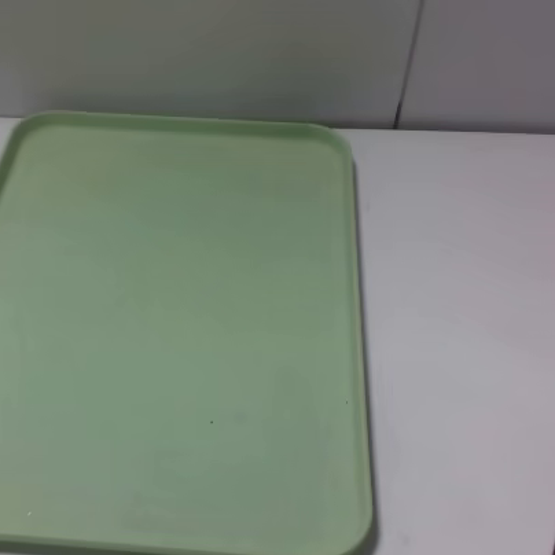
### How should I move, left or right, to get my gripper in line with the tray at pixel 149,331?
left

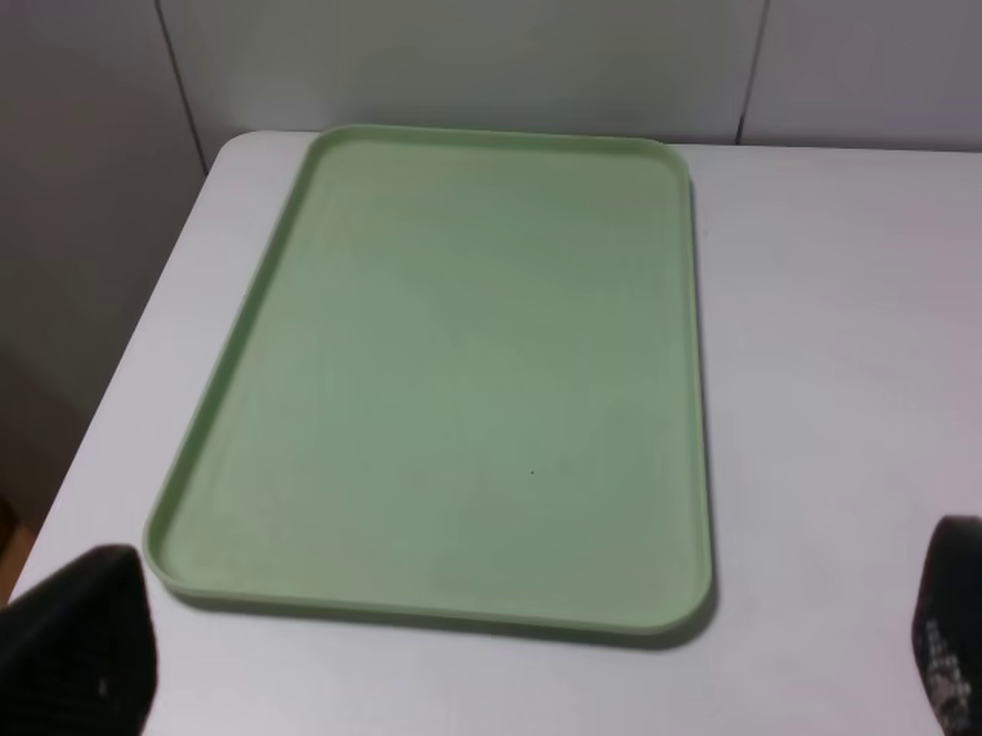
### How should I move, left or right, to get my gripper in line with the tray at pixel 462,370?
left

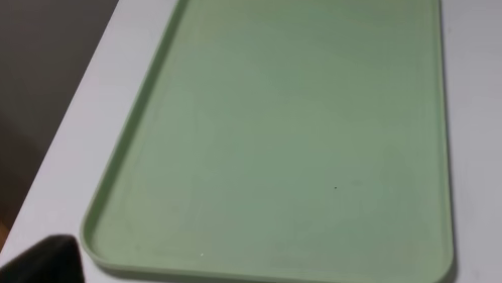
### How should I move, left or right, to get my gripper in line with the tray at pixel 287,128?
left

